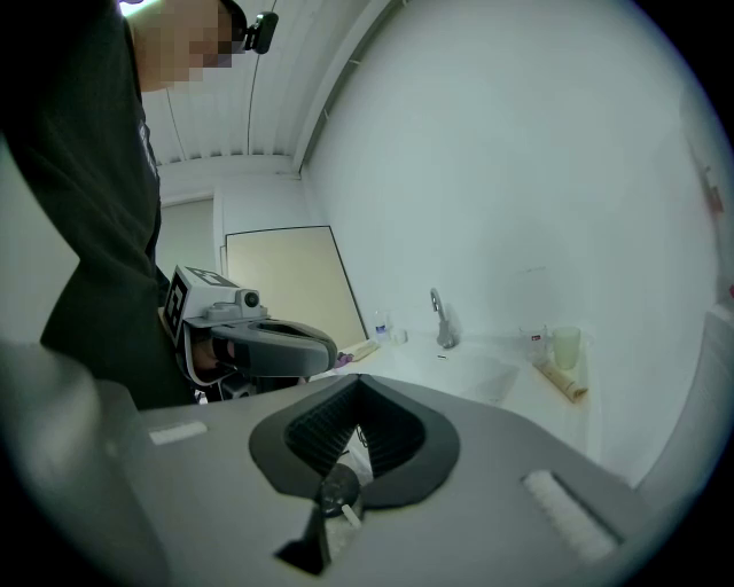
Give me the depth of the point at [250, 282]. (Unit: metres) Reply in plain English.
From the viewpoint of this photo, the point at [250, 282] is 1.117 m away.
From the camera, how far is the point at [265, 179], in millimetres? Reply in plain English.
In this image, the depth of the point at [265, 179] is roughly 1620 mm.
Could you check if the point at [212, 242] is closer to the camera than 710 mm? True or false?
false
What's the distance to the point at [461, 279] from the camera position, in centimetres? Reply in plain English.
The estimated depth of the point at [461, 279] from the camera is 64.8 cm.
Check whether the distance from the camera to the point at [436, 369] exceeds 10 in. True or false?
true
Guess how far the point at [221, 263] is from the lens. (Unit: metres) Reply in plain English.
The camera is separated from the point at [221, 263] by 1.277 m.
